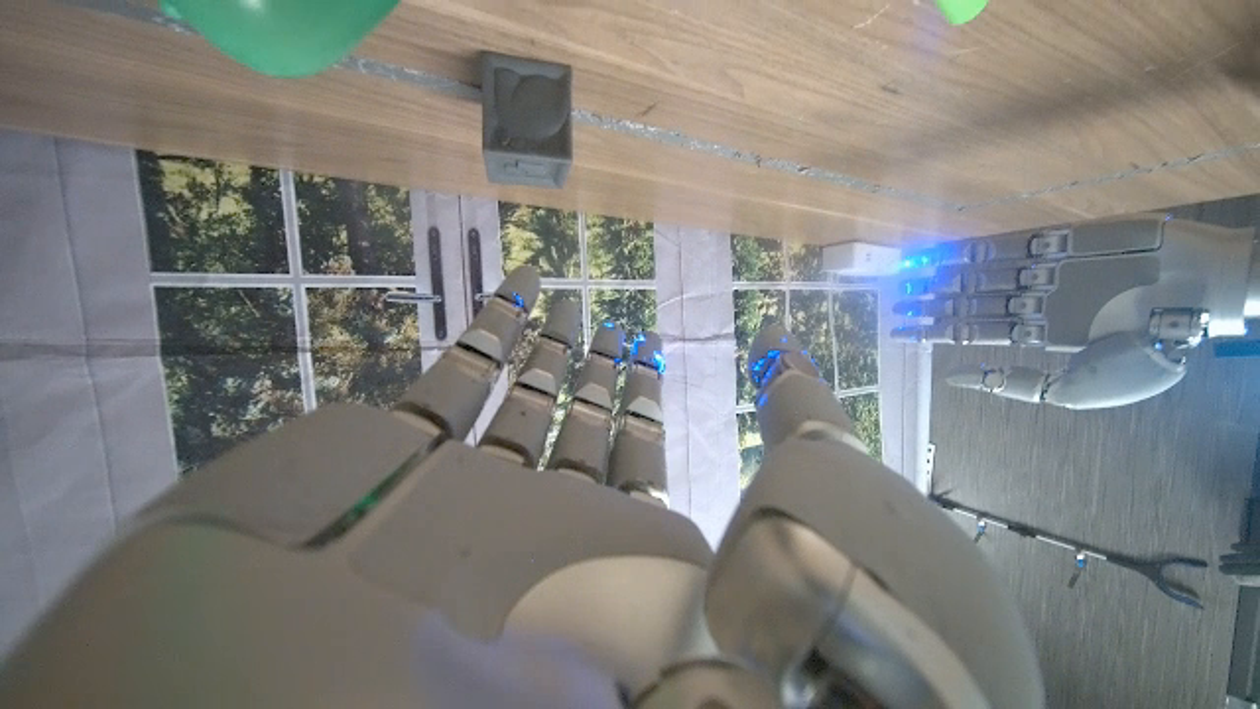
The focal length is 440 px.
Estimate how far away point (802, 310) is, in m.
0.816
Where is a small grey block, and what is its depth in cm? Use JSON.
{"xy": [526, 113], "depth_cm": 26.5}
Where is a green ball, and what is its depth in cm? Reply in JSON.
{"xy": [276, 30], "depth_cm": 13.7}
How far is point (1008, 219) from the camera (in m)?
0.630
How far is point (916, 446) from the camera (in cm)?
94.4
